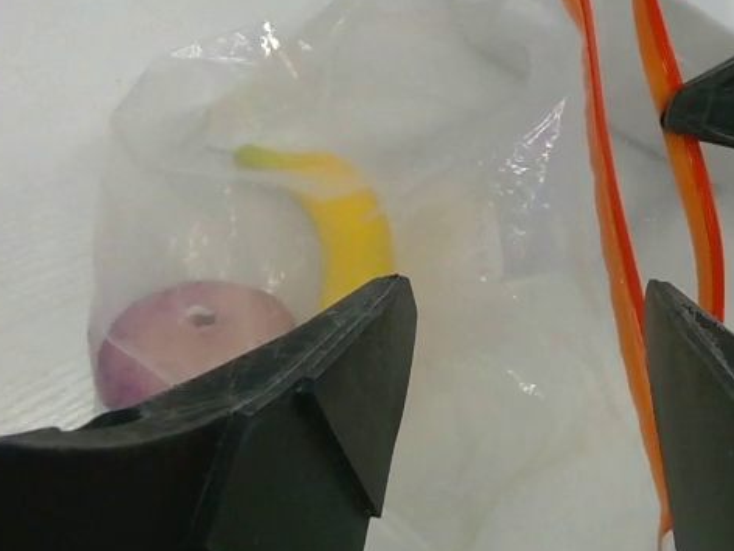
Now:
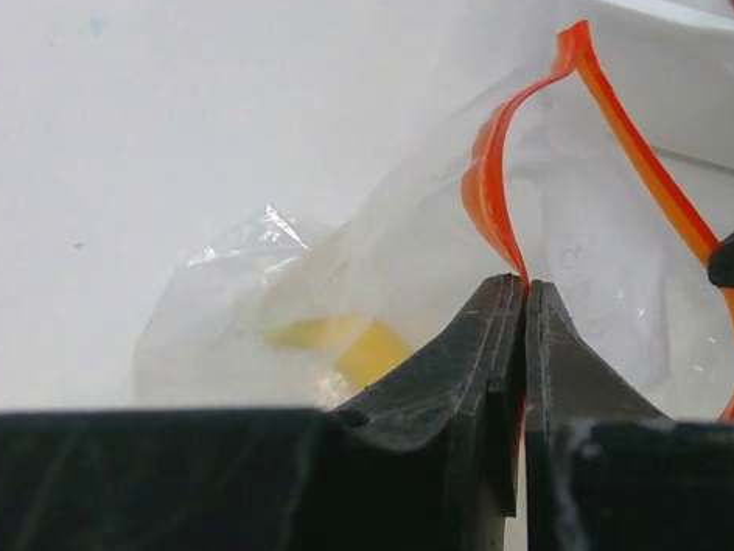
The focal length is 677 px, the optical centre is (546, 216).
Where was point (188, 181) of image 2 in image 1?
out of view
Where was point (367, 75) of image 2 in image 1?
out of view
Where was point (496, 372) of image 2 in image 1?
on the gripper
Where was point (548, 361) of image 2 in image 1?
on the gripper
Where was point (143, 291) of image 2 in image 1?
out of view
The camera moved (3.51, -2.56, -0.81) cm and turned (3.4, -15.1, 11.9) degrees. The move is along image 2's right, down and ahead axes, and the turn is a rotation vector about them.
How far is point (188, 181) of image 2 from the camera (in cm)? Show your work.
Same point in image 1: out of view, so can't triangulate
Depth by eye ≈ 41.3 cm
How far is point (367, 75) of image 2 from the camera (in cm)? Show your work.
Same point in image 1: out of view, so can't triangulate
Depth by eye ≈ 47.5 cm
